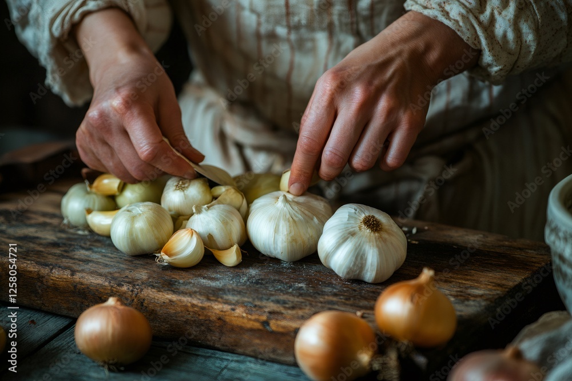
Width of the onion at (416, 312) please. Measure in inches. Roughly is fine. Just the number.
2

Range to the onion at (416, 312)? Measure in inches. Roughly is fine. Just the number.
18

